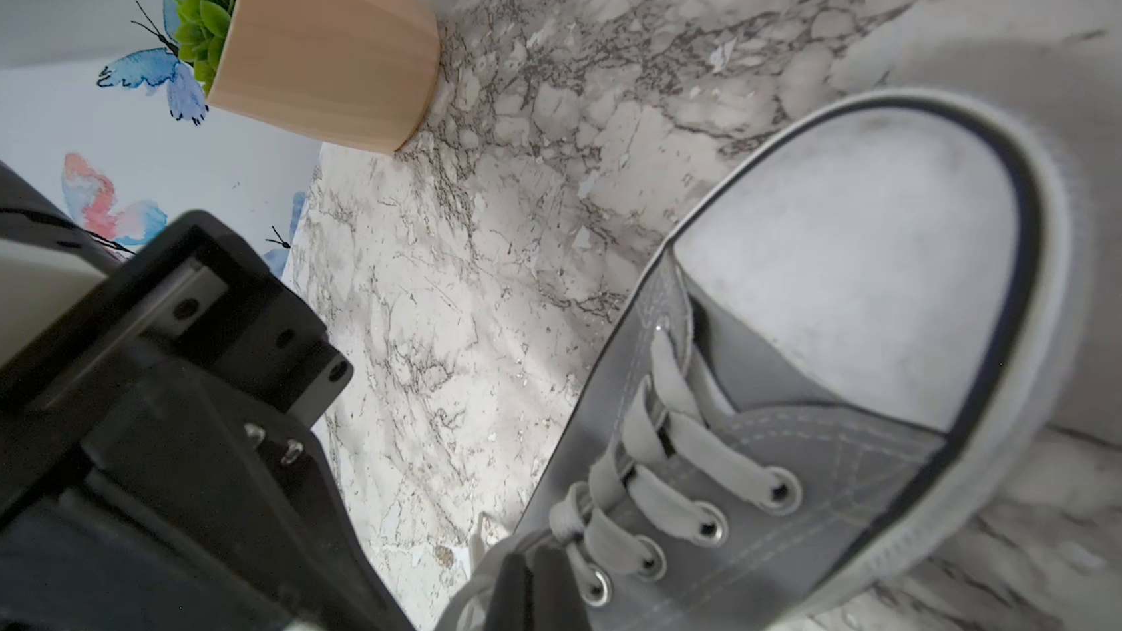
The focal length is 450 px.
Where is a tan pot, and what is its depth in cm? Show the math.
Location: (330, 54)
Edges: (234, 8), (438, 63)
Span in the image = √((438 - 234)² + (63 - 8)²) = 211 px
Real span ≈ 12.5 cm
Distance = focal length × real span / span in the image = 450 × 12.5 / 211 = 26.7 cm
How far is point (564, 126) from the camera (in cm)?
21.9
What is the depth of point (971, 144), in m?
0.08
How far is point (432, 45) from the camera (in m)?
0.32
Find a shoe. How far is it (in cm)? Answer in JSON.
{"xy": [832, 370], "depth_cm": 8.6}
